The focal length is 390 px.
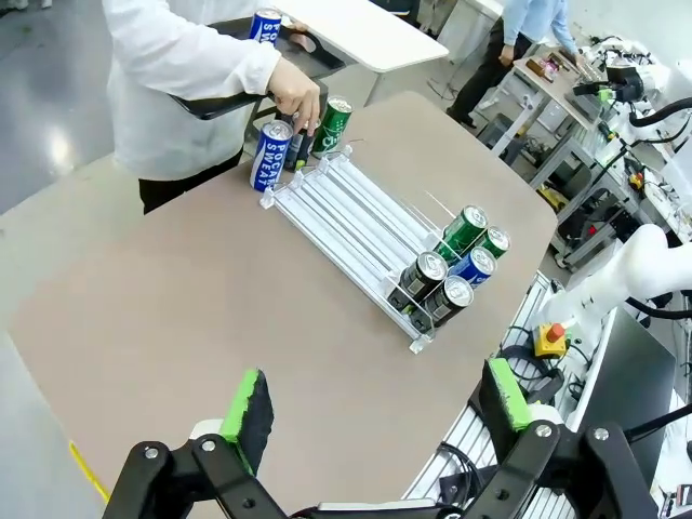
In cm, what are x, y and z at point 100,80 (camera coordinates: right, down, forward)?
(-160.5, -125.5, 188.2)

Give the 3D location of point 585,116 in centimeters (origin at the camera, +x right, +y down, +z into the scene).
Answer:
(119.8, -83.6, 164.5)

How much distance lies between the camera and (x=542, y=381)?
85.4 cm

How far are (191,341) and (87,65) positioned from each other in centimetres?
258.0

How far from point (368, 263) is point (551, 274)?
2060 mm

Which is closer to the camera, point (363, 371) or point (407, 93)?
point (363, 371)

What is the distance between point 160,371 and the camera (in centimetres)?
48.6

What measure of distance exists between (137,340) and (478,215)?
584mm

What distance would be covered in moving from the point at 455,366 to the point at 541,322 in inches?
18.39

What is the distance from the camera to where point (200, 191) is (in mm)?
651

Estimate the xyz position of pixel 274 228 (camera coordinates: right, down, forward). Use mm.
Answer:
(-138, -87, 668)

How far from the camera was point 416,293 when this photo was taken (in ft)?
1.949

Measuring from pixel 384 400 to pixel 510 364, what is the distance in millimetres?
458

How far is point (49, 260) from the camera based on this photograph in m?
1.317

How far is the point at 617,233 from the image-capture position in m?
2.141

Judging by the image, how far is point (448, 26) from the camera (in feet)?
10.427

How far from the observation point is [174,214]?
2.004 ft

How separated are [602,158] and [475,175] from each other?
1.402 m

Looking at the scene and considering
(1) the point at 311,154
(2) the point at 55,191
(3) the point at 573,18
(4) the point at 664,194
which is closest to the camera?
(1) the point at 311,154

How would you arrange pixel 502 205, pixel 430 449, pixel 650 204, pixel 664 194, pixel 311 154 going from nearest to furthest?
pixel 430 449, pixel 311 154, pixel 502 205, pixel 650 204, pixel 664 194

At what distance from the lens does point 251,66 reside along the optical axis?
517 millimetres

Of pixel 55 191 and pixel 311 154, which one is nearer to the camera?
pixel 311 154

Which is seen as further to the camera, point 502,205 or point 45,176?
point 45,176
